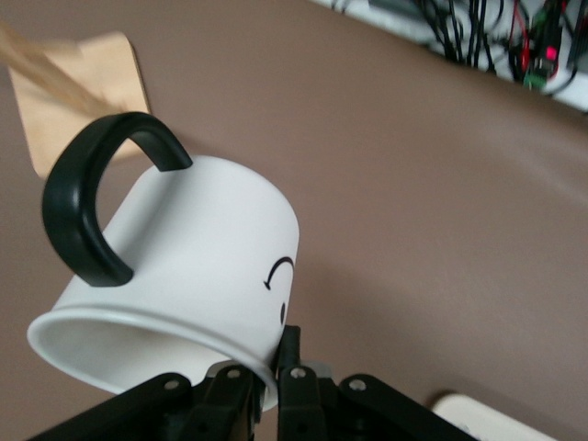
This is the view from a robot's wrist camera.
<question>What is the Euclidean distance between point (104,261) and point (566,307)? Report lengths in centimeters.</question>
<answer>The vector from point (104,261) to point (566,307) has a length of 55.4 centimeters.</answer>
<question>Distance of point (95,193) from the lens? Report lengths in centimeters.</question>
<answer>The camera sees point (95,193) at a depth of 9.5 centimeters.</answer>
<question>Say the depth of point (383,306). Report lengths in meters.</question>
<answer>Point (383,306) is at a depth of 0.458 meters.</answer>
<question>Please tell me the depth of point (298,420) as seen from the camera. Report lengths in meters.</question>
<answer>From the lens, point (298,420) is about 0.088 meters away.</answer>
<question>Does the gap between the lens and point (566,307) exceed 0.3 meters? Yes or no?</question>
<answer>yes</answer>
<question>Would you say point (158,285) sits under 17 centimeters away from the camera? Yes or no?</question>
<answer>yes</answer>
